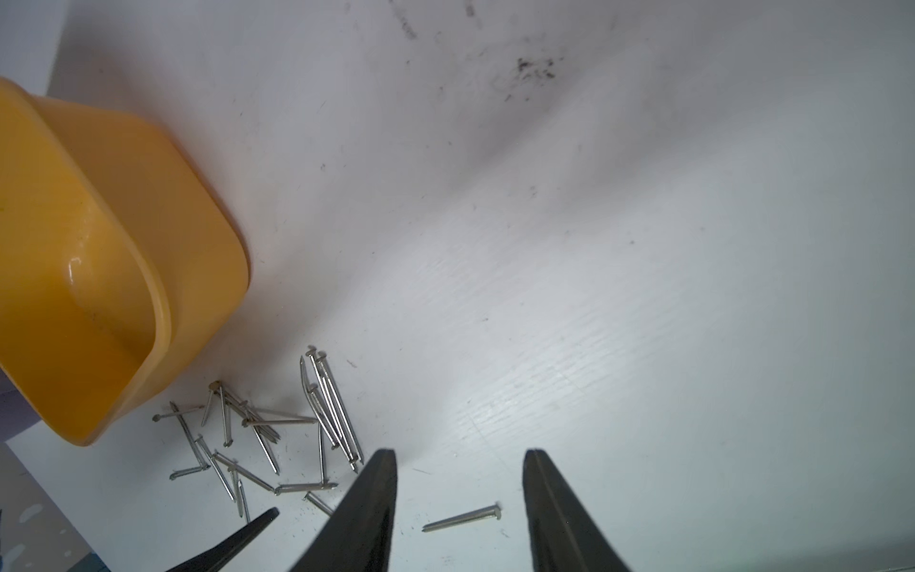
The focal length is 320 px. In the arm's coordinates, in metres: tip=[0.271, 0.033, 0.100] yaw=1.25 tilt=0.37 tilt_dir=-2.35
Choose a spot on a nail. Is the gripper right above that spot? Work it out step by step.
Nail: at (491, 511)
Going straight down, the gripper lands at: (516, 329)
Offset right in the picture ≈ -0.011 m
Offset up in the picture ≈ -0.131 m
Picture right, in the arm's axes = (cos(yaw), sin(yaw)) = (cos(1.25), sin(1.25)) = (0.315, 0.949)
Picture up, in the arm's axes = (-sin(yaw), cos(yaw)) = (-0.949, 0.315)
Move = offset right · picture right + offset up · picture up = -0.011 · (0.315, 0.949) + (-0.131) · (-0.949, 0.315) = (0.121, -0.052) m
Goal = tip + move = (0.271, 0.033) + (0.121, -0.052) = (0.392, -0.019) m
Length of the move = √(0.121² + (-0.052)²) = 0.132 m
Lined up (within 0.02 m)? 0.132 ≥ 0.02, so no
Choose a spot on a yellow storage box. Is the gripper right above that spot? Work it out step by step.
Yellow storage box: at (100, 346)
Going straight down, the gripper lands at: (516, 329)
Offset right in the picture ≈ -0.384 m
Offset up in the picture ≈ -0.066 m
Picture right, in the arm's axes = (cos(yaw), sin(yaw)) = (cos(1.25), sin(1.25)) = (0.315, 0.949)
Picture up, in the arm's axes = (-sin(yaw), cos(yaw)) = (-0.949, 0.315)
Move = offset right · picture right + offset up · picture up = -0.384 · (0.315, 0.949) + (-0.066) · (-0.949, 0.315) = (-0.058, -0.385) m
Goal = tip + move = (0.271, 0.033) + (-0.058, -0.385) = (0.213, -0.352) m
Length of the move = √((-0.058)² + (-0.385)²) = 0.389 m
Lined up (within 0.02 m)? 0.389 ≥ 0.02, so no
